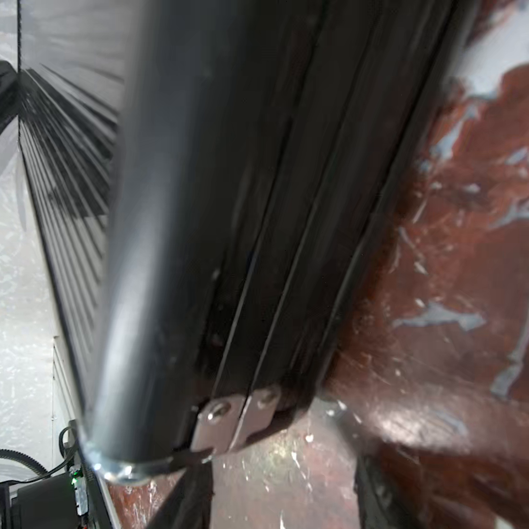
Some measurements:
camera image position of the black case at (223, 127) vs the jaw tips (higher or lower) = Higher.
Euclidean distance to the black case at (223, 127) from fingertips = 8.8 centimeters.
